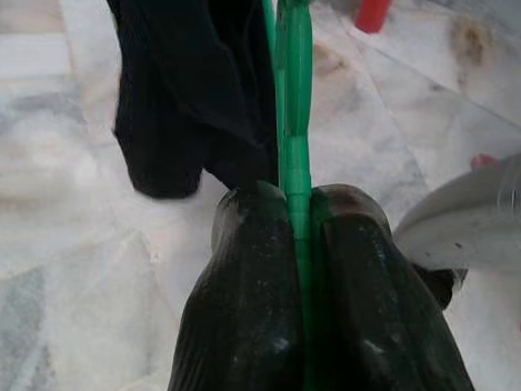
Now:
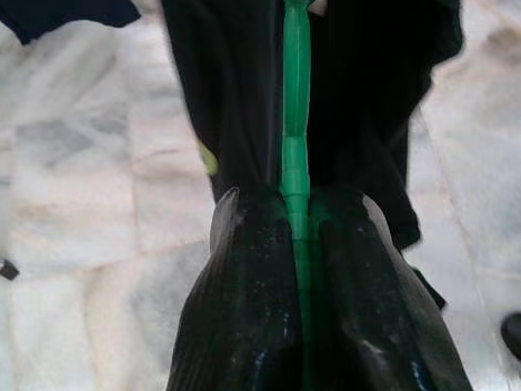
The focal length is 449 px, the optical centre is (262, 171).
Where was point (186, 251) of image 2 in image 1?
[16, 283]
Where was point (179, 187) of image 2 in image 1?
[3, 214]
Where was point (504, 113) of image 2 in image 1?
[317, 118]
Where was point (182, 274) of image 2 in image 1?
[14, 309]
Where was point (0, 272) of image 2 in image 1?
out of view
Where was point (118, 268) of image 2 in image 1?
out of view
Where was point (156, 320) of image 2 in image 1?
out of view
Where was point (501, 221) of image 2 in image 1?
hidden
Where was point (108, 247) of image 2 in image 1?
out of view
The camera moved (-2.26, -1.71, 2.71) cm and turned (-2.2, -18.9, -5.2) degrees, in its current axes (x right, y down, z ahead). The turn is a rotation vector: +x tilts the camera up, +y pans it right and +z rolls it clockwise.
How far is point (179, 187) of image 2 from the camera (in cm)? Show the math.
In image 1: (3, 214)
Lens distortion: small
With the camera's turn undone = (3, 214) rotated by (2.2, 18.9, 5.2) degrees = (173, 178)
Disparity in y = 178 - 187 = -9 px, too small to triangulate
Depth by eye: about 88.4 cm
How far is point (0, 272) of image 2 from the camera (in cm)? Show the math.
In image 1: out of view, so can't triangulate
Depth by eye: about 84.0 cm
